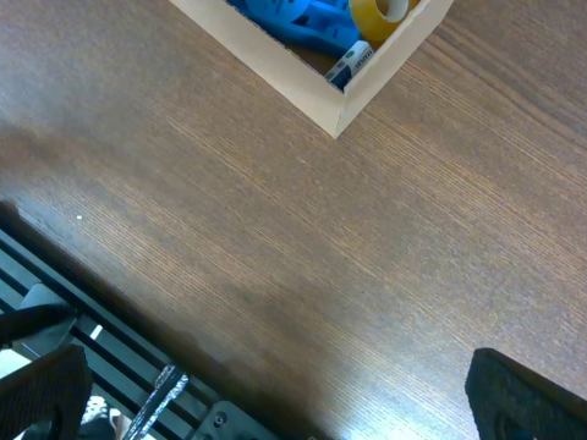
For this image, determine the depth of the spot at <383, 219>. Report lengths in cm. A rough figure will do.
33 centimeters
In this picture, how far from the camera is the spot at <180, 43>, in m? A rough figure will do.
0.34 meters
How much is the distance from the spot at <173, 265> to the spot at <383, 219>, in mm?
179 millimeters
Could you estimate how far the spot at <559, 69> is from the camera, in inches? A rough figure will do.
13 inches
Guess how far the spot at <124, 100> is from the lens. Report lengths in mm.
342 millimeters
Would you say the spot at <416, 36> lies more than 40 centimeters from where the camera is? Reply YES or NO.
NO
